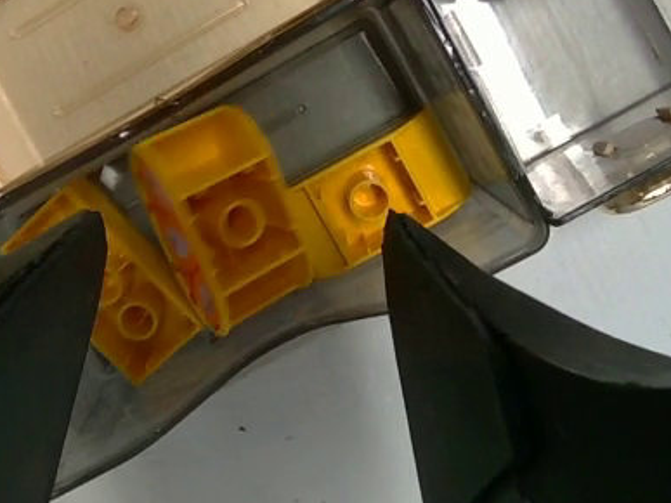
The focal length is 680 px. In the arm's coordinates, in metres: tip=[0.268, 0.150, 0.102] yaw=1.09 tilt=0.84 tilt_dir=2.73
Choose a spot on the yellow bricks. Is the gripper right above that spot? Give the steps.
Yellow bricks: pixel (236, 222)
Spot straight below the gripper: (261, 202)
Offset right in the image ≈ -0.007 m
Offset up in the image ≈ -0.006 m
Image right, in the arm's axes = (cos(yaw), sin(yaw)) = (cos(1.09), sin(1.09)) = (0.462, 0.887)
Image up, in the arm's axes = (-sin(yaw), cos(yaw)) = (-0.887, 0.462)
Move = offset right × image right + offset up × image up = -0.007 × (0.462, 0.887) + (-0.006) × (-0.887, 0.462) = (0.002, -0.009) m
New position = tip + move = (0.268, 0.150) + (0.002, -0.009) = (0.270, 0.141) m
Distance to move = √(0.002² + (-0.009)²) = 0.009 m
Lined up (within 0.02 m)? 0.009 < 0.02, so yes
